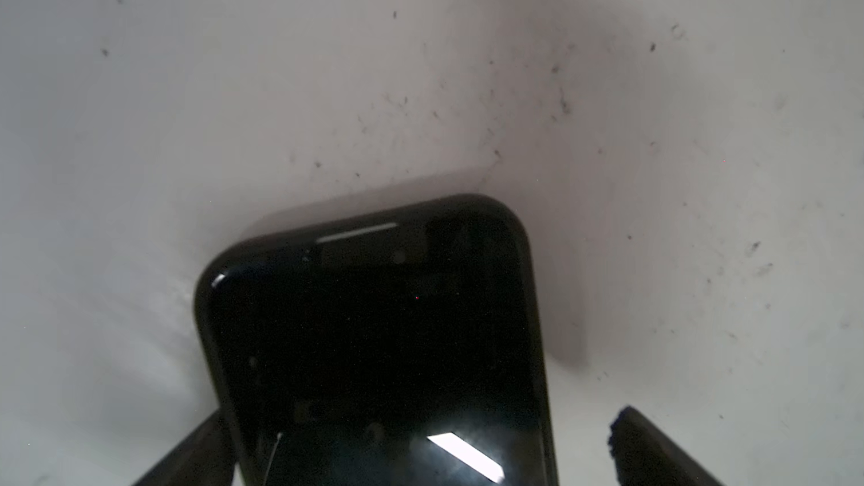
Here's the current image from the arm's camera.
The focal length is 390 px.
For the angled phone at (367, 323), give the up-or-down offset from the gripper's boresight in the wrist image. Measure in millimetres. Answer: up: 27
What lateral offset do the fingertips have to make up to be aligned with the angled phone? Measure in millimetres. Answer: left: 11
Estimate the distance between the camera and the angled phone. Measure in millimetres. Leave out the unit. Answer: 86
